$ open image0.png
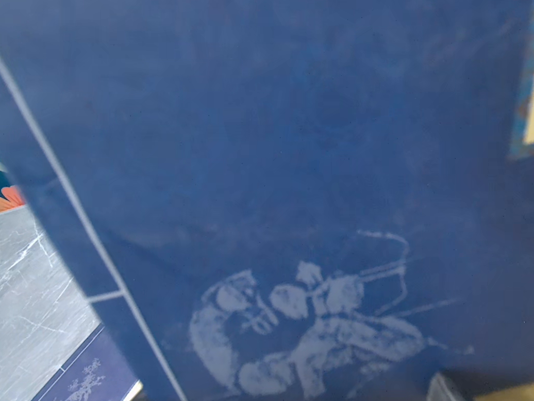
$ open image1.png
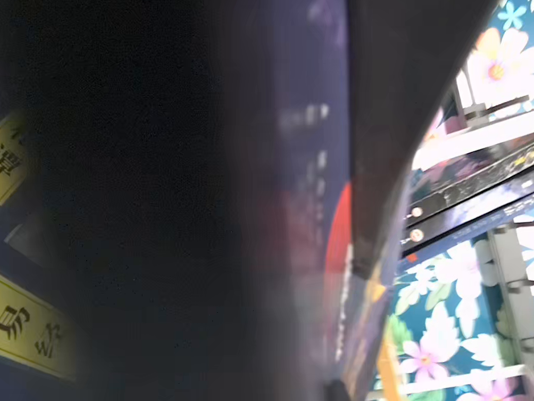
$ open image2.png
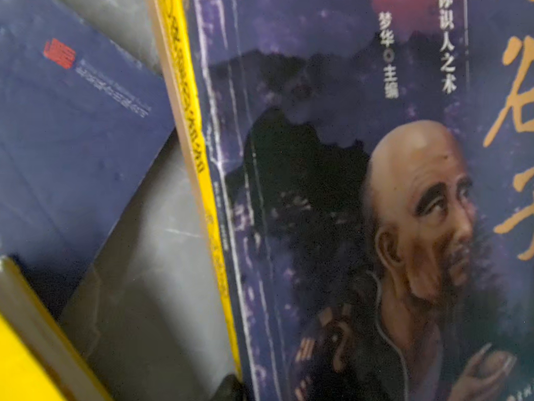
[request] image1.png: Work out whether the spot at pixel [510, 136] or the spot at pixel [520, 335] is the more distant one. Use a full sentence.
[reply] Between the spot at pixel [510, 136] and the spot at pixel [520, 335], the object deeper in the scene is the spot at pixel [520, 335].
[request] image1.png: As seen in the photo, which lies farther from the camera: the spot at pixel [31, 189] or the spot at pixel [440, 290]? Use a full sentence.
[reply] Between the spot at pixel [31, 189] and the spot at pixel [440, 290], the one lying at greater depth is the spot at pixel [440, 290].
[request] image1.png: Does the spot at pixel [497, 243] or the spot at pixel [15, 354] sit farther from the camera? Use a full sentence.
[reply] Of the spot at pixel [497, 243] and the spot at pixel [15, 354], the more distant from the viewpoint is the spot at pixel [497, 243].
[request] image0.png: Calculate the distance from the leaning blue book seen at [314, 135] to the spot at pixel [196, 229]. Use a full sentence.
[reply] The segment joining the leaning blue book seen at [314, 135] and the spot at pixel [196, 229] has a length of 2.8 cm.
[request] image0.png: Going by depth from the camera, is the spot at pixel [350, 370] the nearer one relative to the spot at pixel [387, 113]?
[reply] nope
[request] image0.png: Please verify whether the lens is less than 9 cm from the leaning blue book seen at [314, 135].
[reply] yep
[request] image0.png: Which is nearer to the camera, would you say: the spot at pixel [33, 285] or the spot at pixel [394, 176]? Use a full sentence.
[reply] Of the spot at pixel [33, 285] and the spot at pixel [394, 176], the lower depth value goes to the spot at pixel [394, 176].
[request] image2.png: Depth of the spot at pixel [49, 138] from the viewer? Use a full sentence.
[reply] The spot at pixel [49, 138] appears at a camera distance of 10.7 cm.
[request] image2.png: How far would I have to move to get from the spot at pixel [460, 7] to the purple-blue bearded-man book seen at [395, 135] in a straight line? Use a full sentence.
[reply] Measured in 3D, the distance from the spot at pixel [460, 7] to the purple-blue bearded-man book seen at [395, 135] is 4.2 cm.
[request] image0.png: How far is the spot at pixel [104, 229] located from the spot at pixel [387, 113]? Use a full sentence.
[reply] The spot at pixel [104, 229] and the spot at pixel [387, 113] are 5.5 cm apart.
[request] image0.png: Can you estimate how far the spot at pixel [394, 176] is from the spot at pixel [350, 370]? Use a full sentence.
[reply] The distance separating the spot at pixel [350, 370] and the spot at pixel [394, 176] is roughly 5.2 cm.
